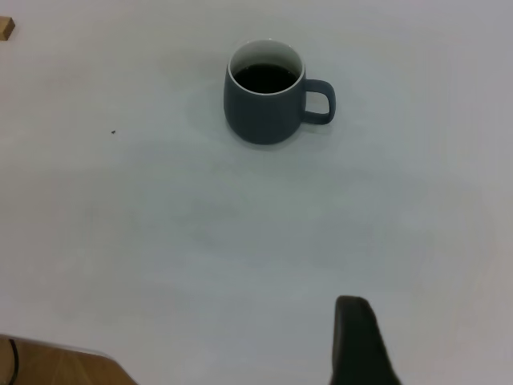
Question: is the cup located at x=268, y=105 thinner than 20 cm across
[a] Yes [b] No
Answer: [a] Yes

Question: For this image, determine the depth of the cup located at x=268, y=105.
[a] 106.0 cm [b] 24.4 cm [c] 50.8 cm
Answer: [c] 50.8 cm

